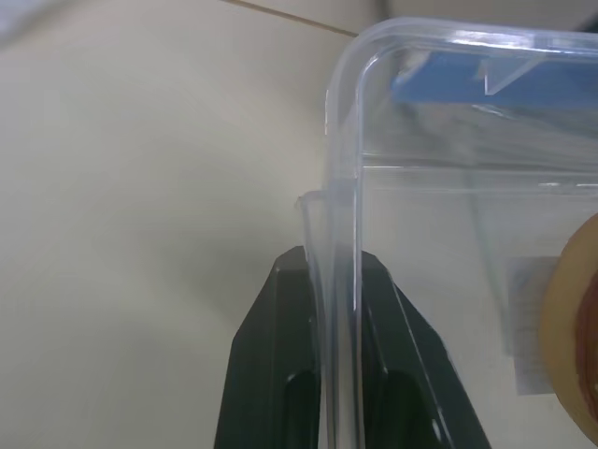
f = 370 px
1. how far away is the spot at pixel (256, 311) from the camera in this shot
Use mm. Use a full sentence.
The z-distance from the camera to the spot at pixel (256, 311) is 70 mm.
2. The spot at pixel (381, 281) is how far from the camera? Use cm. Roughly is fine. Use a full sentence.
Seen from the camera, the spot at pixel (381, 281) lies at a depth of 7 cm.
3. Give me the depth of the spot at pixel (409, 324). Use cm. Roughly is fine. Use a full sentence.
Along the camera's viewing axis, the spot at pixel (409, 324) is 7 cm out.
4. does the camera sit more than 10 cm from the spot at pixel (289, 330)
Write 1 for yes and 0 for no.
0
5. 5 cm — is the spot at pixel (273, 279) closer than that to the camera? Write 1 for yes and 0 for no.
0
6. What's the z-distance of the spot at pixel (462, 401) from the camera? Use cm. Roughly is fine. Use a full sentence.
Measured from the camera, the spot at pixel (462, 401) is 6 cm away.
